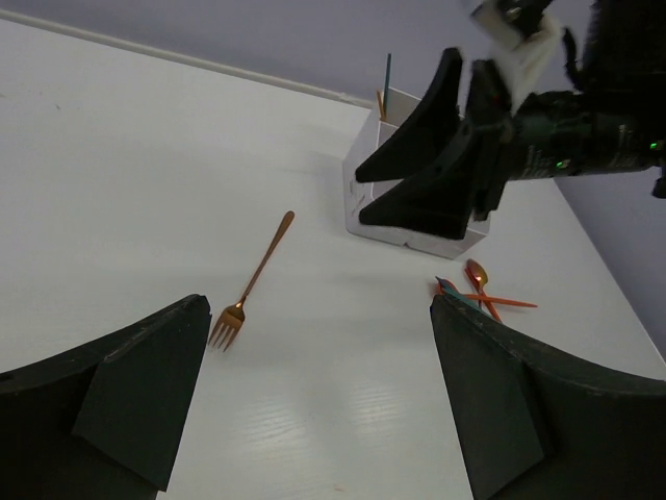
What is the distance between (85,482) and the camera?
79 millimetres

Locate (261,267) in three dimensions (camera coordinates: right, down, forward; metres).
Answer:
(-0.083, 0.013, 0.458)

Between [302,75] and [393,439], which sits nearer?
[393,439]

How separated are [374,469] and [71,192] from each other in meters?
0.41

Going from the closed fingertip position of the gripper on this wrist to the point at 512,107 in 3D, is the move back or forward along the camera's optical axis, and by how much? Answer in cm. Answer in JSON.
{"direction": "forward", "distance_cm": 8.8}

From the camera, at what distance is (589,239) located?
82.1 centimetres

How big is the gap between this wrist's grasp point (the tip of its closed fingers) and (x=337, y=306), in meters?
0.33

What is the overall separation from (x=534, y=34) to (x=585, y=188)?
2.685 feet

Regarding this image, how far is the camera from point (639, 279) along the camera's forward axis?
0.79 metres

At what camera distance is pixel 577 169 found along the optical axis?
0.880ft

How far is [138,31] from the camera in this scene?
1.905 ft

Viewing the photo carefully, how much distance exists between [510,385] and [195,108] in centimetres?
56.7

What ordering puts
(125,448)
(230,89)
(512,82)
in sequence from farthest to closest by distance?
(230,89) → (512,82) → (125,448)

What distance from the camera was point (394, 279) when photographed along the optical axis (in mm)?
537

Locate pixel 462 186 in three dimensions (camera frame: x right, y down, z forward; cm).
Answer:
(8.5, -4.6, 27.3)

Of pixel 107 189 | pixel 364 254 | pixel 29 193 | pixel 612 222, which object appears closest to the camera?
pixel 29 193

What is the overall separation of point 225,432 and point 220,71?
0.53m

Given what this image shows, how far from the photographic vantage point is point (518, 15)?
8.23 inches

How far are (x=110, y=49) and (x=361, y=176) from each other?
1.451 ft

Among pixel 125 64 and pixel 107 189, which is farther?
pixel 125 64

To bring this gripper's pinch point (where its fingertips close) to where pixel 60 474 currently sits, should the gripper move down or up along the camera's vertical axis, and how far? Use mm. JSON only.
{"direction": "down", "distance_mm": 23}

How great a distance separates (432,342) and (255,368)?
0.745 feet

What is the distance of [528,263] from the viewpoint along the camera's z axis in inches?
27.08

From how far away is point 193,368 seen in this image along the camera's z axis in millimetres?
134

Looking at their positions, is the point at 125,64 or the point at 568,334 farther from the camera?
the point at 568,334

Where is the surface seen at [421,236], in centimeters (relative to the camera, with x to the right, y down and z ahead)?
(11.7, -2.6, 55.6)

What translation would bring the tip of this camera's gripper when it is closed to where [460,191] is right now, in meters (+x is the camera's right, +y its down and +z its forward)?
(0.090, -0.060, 0.126)
